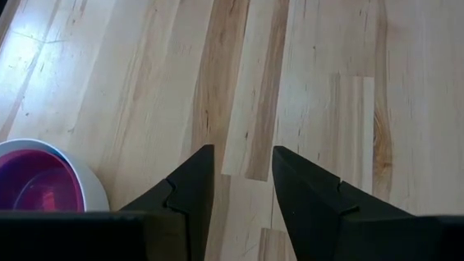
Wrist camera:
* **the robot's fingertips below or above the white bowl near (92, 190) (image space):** Above.
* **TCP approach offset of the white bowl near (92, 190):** 0.097 meters.
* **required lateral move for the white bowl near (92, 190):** Left.
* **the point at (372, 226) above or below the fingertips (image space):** Below.
